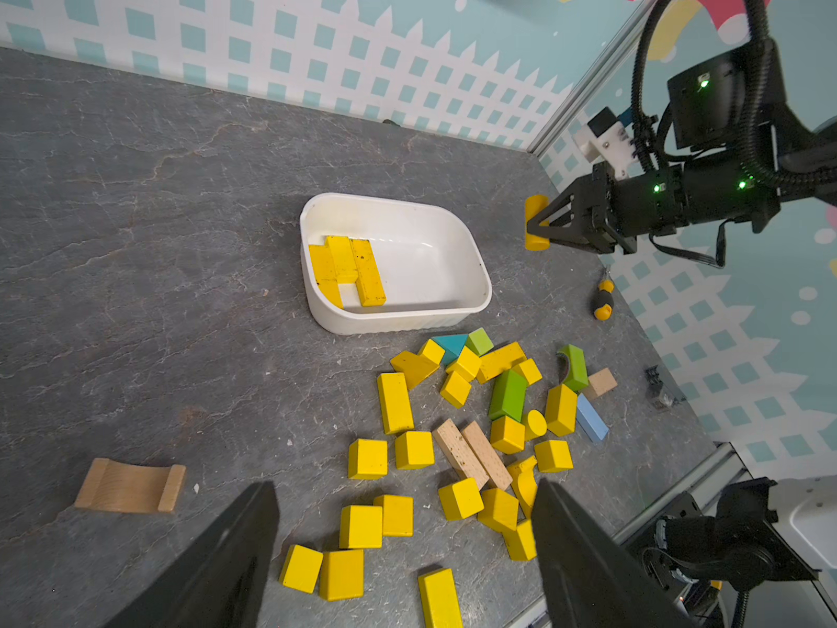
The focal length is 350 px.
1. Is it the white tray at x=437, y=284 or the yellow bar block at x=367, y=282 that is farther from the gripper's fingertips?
The white tray.
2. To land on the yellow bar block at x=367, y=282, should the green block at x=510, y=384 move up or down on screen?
Up.
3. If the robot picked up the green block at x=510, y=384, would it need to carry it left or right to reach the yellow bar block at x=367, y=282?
Left.
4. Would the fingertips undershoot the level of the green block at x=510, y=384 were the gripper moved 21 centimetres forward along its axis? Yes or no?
Yes.
